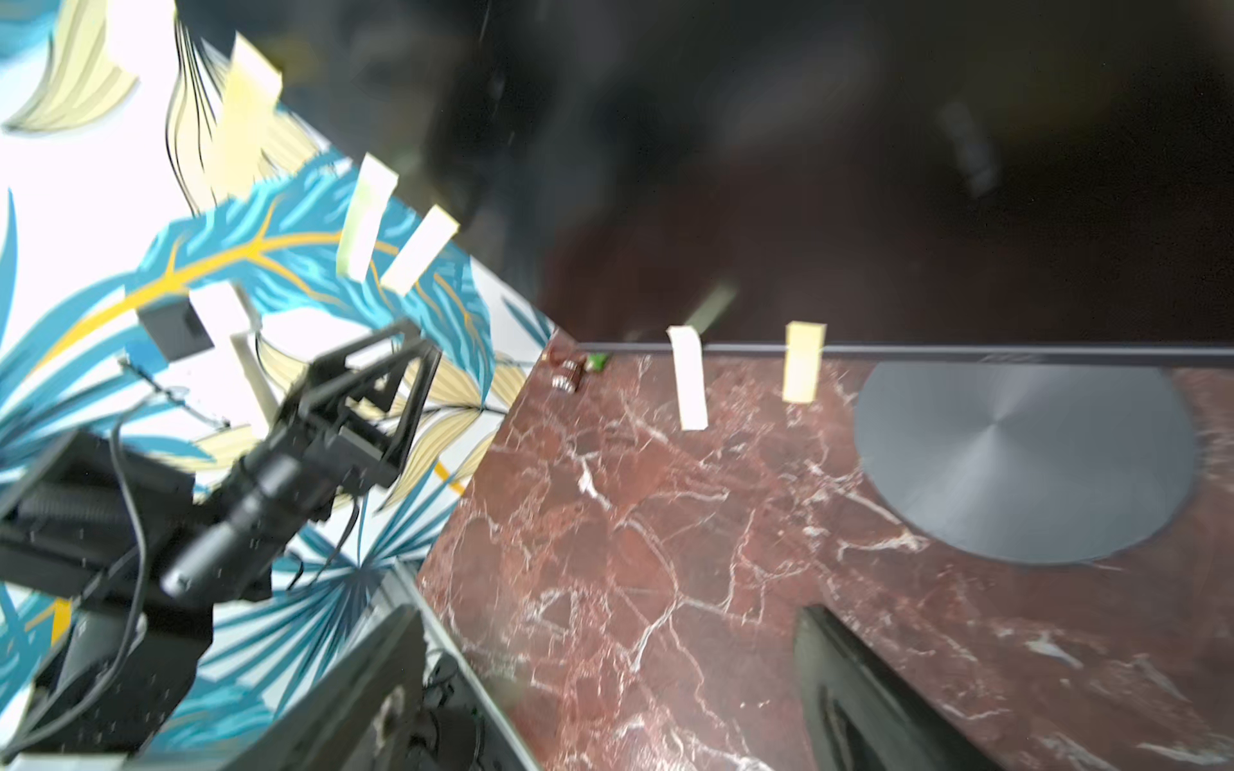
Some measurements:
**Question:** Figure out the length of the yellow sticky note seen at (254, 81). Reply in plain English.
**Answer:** The object referred to as the yellow sticky note seen at (254, 81) is roughly 2.8 in long.

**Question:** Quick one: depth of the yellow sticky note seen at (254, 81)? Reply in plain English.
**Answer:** From where the picture was taken, the yellow sticky note seen at (254, 81) is about 8.4 in away.

